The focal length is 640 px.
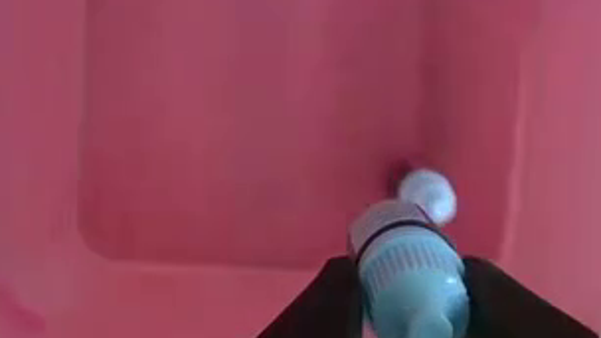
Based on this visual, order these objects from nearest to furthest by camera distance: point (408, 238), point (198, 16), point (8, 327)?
1. point (408, 238)
2. point (8, 327)
3. point (198, 16)

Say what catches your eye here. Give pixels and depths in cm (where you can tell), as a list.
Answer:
- blue-capped bottle (412,285): 9.2 cm
- white-capped bottle (422,198)

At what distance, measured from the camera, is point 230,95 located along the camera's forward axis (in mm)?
242

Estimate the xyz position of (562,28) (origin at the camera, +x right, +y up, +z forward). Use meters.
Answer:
(0.103, 0.055, 0.245)

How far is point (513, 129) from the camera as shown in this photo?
24.9cm

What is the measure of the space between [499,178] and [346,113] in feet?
0.22

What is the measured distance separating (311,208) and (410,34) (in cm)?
7.6

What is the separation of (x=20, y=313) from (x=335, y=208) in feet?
0.37

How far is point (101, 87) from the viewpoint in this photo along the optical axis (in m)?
0.24

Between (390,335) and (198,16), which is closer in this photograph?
(390,335)

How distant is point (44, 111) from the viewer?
240 millimetres

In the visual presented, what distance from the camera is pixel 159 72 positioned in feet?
0.79

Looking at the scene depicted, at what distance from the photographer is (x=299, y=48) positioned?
0.24 meters

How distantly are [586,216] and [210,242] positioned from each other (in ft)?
0.50

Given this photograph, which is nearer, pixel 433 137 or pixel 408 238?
pixel 408 238

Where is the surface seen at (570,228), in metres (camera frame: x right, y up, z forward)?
(0.111, -0.024, 0.255)

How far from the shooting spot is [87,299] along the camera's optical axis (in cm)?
24.8

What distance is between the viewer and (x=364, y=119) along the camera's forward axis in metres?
0.24
